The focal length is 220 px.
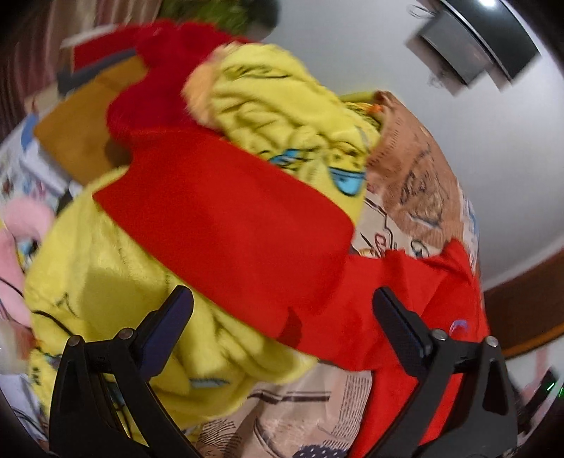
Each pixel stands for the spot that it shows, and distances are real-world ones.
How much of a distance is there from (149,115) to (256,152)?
0.408 feet

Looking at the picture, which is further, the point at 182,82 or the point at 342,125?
the point at 342,125

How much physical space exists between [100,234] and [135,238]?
0.034 meters

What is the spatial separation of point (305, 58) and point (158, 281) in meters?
1.391

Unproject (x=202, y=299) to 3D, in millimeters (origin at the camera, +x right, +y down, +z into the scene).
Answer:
(-56, 52, 140)

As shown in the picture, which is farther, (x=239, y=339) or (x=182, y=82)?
(x=182, y=82)

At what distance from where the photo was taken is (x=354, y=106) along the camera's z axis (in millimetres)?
403

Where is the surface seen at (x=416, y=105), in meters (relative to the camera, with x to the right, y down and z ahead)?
(0.790, -0.714, 0.942)

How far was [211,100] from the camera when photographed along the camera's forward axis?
0.191 meters

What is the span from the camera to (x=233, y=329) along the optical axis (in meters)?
0.140

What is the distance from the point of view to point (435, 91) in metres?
0.812

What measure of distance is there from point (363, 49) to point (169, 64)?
1.195 m

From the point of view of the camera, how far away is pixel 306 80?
0.244m

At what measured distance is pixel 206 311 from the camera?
0.136 meters

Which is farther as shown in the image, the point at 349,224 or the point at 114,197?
the point at 349,224

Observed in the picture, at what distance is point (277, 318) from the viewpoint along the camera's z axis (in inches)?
6.21

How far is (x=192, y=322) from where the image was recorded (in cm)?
12.7

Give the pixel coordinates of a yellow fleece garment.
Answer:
[106,282]
